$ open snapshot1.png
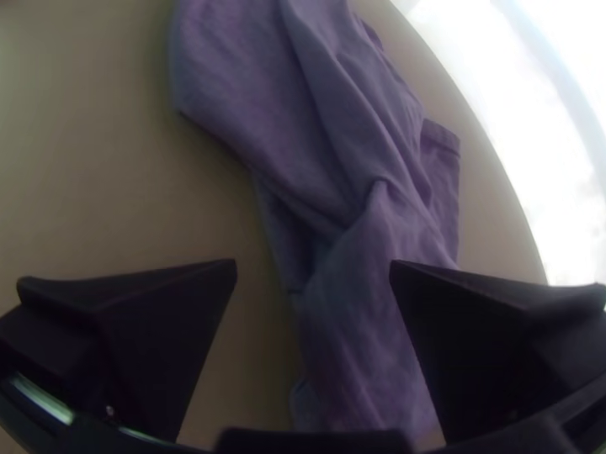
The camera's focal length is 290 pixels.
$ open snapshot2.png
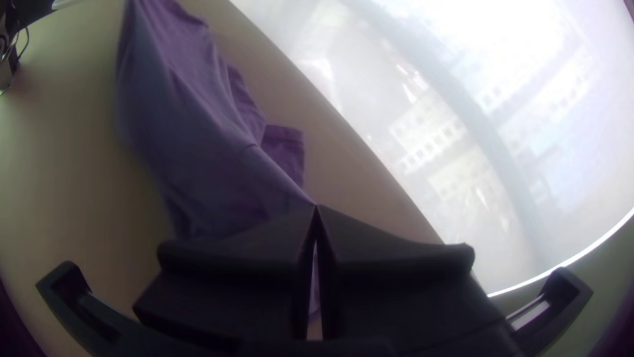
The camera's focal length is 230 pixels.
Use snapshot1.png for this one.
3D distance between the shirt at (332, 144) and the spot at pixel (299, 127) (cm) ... 2
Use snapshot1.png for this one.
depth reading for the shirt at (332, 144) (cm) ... 17
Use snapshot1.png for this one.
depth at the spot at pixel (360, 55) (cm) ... 21
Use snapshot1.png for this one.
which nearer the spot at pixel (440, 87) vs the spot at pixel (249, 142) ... spot at pixel (249, 142)
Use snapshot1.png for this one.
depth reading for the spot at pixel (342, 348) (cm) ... 12
